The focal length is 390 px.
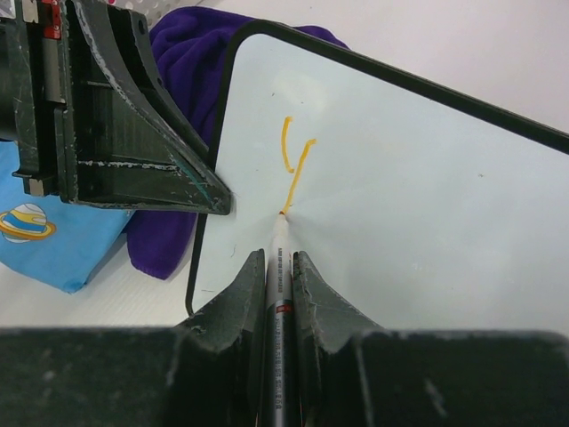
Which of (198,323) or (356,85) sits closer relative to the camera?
(198,323)

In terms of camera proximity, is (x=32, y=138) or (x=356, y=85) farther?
(x=32, y=138)

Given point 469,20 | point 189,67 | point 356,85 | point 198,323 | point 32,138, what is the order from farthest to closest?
1. point 469,20
2. point 189,67
3. point 32,138
4. point 356,85
5. point 198,323

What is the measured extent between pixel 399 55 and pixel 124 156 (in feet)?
1.08

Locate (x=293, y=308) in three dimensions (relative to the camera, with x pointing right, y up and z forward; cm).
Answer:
(0.3, -2.7, 10.9)

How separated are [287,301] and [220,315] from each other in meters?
0.03

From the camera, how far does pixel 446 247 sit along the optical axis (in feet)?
0.54

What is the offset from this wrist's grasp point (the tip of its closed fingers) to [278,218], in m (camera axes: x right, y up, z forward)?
(-0.001, 0.015, 0.040)

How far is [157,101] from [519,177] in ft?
0.59

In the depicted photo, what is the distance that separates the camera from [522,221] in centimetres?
14.5

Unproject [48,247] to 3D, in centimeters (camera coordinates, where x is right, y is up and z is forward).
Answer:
(-20.3, -2.9, 32.8)

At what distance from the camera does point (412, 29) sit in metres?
0.43

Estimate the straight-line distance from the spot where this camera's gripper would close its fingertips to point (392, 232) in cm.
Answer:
5.7

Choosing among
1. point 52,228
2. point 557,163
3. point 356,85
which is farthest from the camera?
point 52,228

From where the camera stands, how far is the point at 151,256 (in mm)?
313

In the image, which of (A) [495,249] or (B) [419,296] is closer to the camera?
(A) [495,249]

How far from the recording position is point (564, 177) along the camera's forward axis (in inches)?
5.29

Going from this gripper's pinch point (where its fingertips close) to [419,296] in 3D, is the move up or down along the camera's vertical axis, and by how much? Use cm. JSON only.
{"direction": "down", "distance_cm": 2.1}

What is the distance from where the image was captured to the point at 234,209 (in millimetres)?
212

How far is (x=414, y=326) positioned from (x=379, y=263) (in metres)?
0.04

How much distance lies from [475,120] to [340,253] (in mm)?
85

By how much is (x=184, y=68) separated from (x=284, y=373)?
340 mm

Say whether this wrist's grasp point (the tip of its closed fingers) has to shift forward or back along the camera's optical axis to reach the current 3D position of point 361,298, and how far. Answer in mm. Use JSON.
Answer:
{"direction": "forward", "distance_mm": 46}

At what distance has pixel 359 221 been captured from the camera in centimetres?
17.9

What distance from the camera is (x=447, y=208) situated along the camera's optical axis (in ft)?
0.52

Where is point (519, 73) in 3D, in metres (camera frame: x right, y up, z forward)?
(0.239, 0.143, 0.388)

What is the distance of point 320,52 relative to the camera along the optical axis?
0.533 feet
